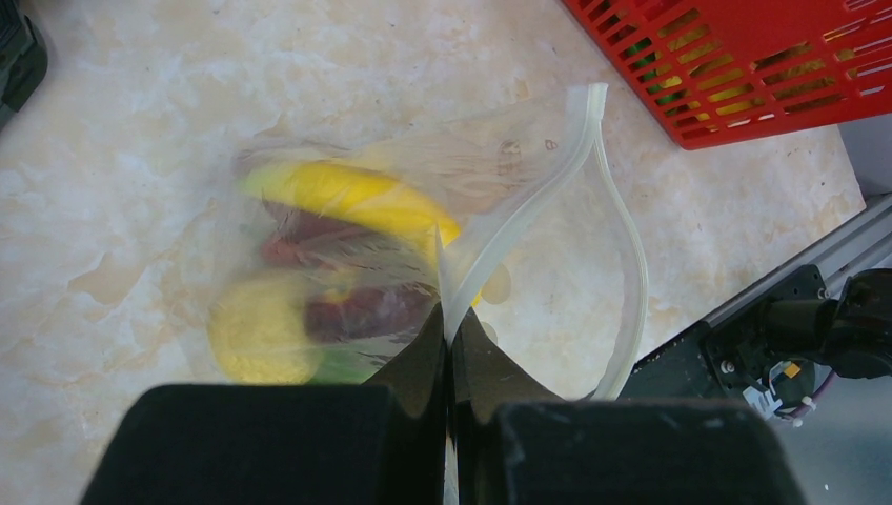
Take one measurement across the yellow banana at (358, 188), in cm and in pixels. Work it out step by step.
Actual size ≈ 3.4 cm
Opposite edges: (346, 221), (365, 170)
Apparent size = √((365 - 346)² + (221 - 170)²) = 54 px
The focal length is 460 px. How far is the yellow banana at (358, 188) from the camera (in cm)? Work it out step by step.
Distance from the camera = focal length · actual size / apparent size = 460 · 3.4 / 54 = 29.0 cm
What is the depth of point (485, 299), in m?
0.384
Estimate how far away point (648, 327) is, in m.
0.441
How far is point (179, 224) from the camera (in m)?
0.307
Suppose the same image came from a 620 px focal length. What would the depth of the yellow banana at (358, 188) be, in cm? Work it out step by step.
Distance from the camera = focal length · actual size / apparent size = 620 · 3.4 / 54 = 39.0 cm
